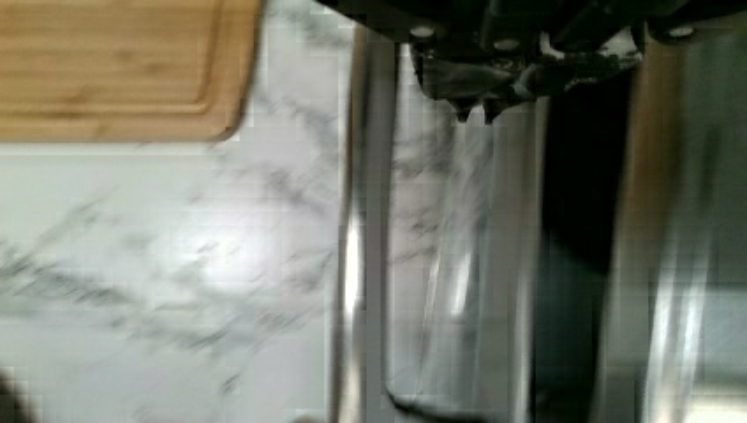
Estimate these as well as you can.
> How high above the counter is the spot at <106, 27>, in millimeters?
19 millimetres
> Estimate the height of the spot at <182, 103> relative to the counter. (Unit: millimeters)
19 millimetres
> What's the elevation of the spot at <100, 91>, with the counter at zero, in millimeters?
19 millimetres
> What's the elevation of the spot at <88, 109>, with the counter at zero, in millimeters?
18 millimetres
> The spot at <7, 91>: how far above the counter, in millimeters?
18 millimetres
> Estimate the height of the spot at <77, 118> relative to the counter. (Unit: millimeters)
19 millimetres
